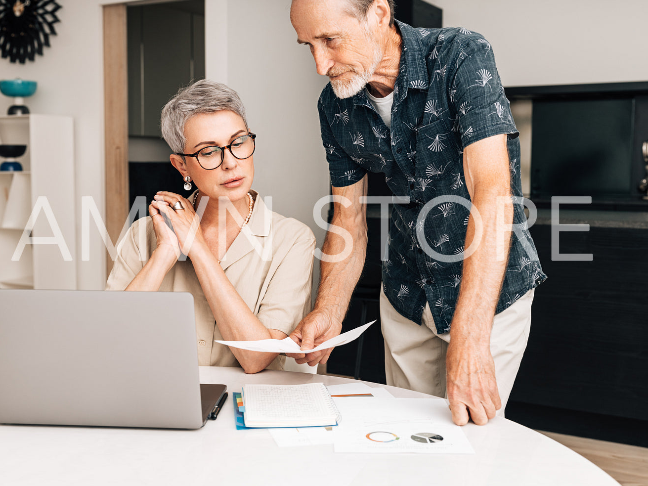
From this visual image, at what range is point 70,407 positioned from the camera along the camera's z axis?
1.04 m

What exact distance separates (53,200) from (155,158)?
42.4 inches

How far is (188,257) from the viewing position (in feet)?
5.28

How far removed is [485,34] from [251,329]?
3296mm

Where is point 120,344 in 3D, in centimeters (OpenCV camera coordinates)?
(-31, 16, 99)

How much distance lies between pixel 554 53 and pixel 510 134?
2.93 meters

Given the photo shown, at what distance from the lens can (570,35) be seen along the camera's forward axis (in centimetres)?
388

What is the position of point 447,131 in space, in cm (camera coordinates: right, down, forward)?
(27, -25, 143)

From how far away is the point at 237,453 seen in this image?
38.9 inches

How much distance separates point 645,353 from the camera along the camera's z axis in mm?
2741

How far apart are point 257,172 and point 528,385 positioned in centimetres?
199

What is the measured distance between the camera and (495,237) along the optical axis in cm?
118

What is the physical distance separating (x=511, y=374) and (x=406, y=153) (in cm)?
58

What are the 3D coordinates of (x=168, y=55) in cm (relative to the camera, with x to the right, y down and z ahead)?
(-118, -142, 487)

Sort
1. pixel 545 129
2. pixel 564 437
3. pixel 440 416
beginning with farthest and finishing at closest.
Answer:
pixel 545 129 > pixel 564 437 > pixel 440 416

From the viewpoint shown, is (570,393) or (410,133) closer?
(410,133)

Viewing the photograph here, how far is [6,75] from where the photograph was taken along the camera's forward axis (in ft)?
14.9

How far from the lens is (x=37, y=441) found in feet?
3.37

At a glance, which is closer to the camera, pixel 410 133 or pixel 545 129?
pixel 410 133

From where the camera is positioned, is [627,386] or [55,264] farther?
[55,264]

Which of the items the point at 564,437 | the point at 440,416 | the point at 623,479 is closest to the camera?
the point at 440,416

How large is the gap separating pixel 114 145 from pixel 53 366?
344cm

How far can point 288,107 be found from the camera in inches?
166
